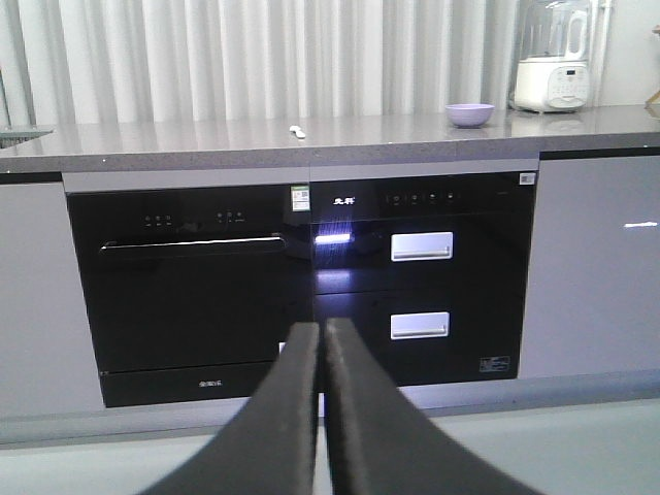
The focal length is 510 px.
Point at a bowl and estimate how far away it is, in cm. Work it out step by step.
Pixel: (464, 113)
Edge pixels: (448, 115), (490, 115)
Span in pixels = 490 − 448 = 42 px
Physical span ≈ 11.1 cm
Distance from the camera = focal length × physical span ÷ span in pixels = 510 × 11.1 ÷ 42 = 134.8 cm
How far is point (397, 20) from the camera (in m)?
1.765
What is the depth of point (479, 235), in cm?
134.8
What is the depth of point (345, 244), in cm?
130.5
